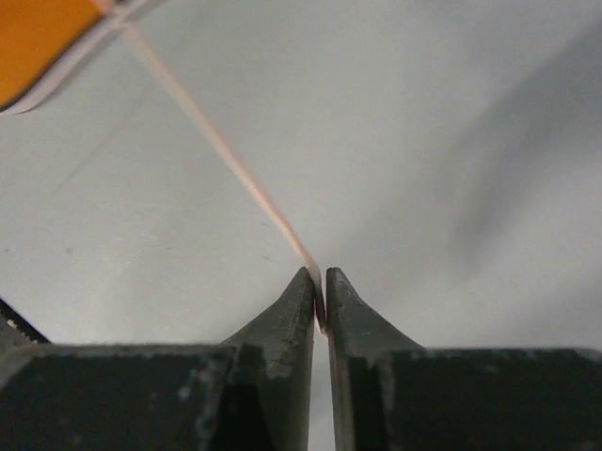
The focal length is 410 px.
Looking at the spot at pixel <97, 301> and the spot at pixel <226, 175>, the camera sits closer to the spot at pixel <226, 175>.
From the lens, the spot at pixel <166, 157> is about 0.226m away.
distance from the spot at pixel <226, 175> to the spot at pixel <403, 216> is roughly 0.098m
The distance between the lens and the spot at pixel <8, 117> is 0.235m.
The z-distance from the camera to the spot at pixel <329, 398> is 0.046m.
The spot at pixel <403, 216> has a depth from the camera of 0.212m.
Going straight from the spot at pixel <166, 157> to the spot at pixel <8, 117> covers 0.095m.
